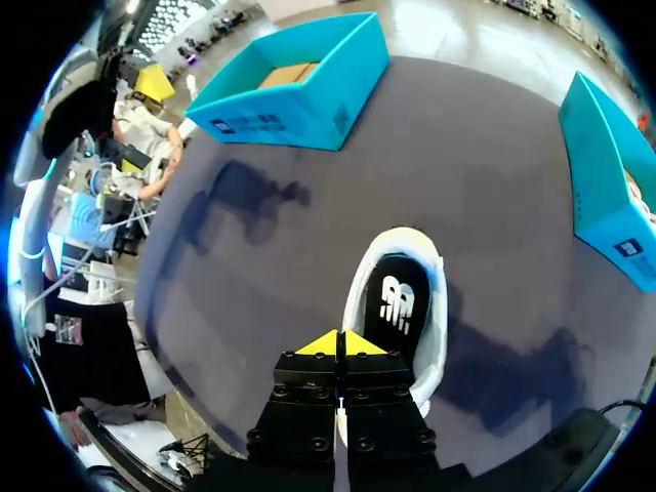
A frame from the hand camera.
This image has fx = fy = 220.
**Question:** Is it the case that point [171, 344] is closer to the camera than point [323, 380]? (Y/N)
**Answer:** N

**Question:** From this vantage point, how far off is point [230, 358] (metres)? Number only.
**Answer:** 0.312

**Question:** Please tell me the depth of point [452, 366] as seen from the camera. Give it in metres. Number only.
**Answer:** 0.216

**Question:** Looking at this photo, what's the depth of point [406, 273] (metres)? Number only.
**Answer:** 0.172

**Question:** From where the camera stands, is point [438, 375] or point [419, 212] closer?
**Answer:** point [438, 375]

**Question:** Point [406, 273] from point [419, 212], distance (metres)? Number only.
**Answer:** 0.126

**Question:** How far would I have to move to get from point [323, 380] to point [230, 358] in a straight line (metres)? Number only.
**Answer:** 0.338

